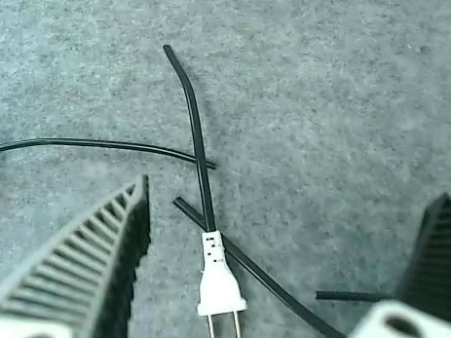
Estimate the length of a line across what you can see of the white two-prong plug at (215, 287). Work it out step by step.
Physical size ≈ 1.9 cm
Edges: (200, 287), (239, 287)
Size in the image = 239 - 200 = 39 px
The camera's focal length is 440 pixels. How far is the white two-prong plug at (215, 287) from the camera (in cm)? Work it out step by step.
Distance from the camera = focal length * physical size / size in the image = 440 * 1.9 / 39 = 21.4 cm
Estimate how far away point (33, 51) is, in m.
0.287
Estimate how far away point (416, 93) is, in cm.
25.9
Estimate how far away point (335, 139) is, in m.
0.252
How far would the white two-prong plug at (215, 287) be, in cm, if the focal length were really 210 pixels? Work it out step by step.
Distance from the camera = focal length * physical size / size in the image = 210 * 1.9 / 39 = 10.2 cm
